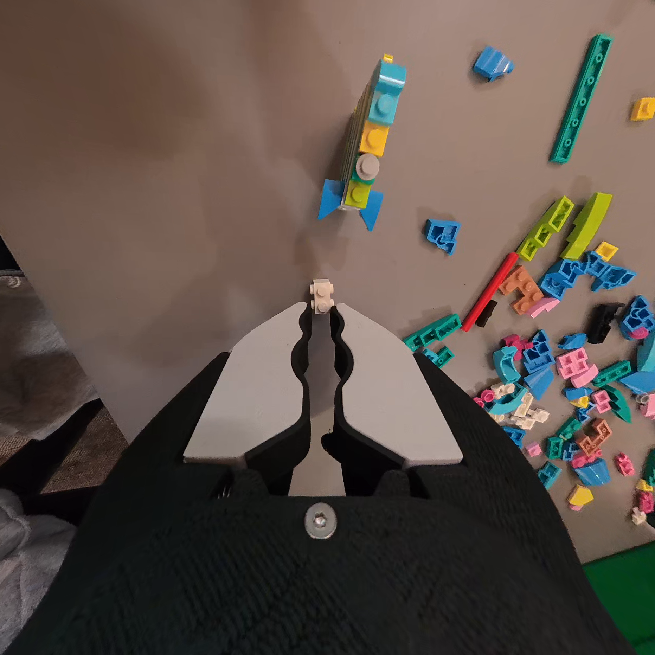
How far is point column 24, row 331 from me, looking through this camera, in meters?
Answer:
0.224 m
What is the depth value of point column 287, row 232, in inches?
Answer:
5.4 in
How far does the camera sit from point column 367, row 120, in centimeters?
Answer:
8.7 cm
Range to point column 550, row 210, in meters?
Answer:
0.144 m
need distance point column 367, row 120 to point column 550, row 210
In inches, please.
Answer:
4.6 in
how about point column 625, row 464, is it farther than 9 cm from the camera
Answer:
yes
